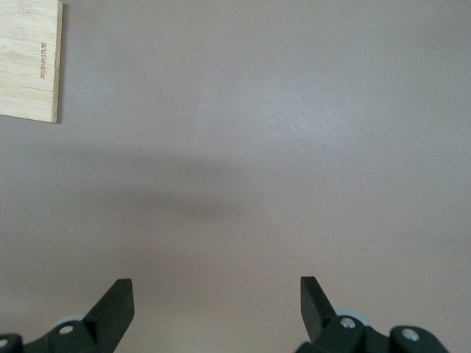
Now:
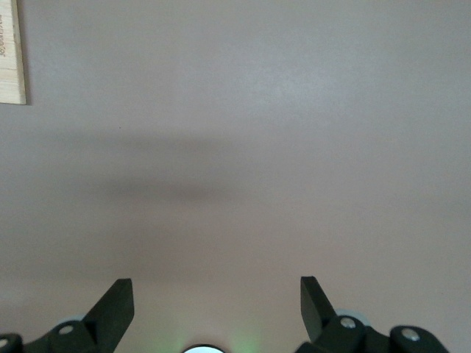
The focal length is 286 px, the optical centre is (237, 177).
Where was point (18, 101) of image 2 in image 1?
[50, 119]
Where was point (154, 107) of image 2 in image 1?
[174, 133]
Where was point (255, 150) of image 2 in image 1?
[267, 180]
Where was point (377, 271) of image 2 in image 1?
[383, 311]
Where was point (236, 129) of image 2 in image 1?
[250, 159]
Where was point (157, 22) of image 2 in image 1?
[185, 57]
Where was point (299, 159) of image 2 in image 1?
[310, 192]
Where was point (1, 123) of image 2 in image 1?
[31, 139]
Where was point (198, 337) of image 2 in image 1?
out of view
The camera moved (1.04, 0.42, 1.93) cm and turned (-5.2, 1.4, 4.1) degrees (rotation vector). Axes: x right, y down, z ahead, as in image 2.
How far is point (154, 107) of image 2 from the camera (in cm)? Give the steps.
In image 1: (174, 133)
Lens distortion: small
Without the rotation = (174, 133) rotated by (5.2, -1.4, -4.1) degrees = (161, 111)
Parallax in x = 161 - 154 = 7 px, too small to triangulate
Depth by eye: about 56.4 cm
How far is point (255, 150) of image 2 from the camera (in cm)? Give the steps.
In image 1: (267, 180)
Lens distortion: small
Without the rotation = (267, 180) rotated by (5.2, -1.4, -4.1) degrees = (259, 152)
Parallax in x = 259 - 255 = 4 px, too small to triangulate
Depth by eye: about 58.3 cm
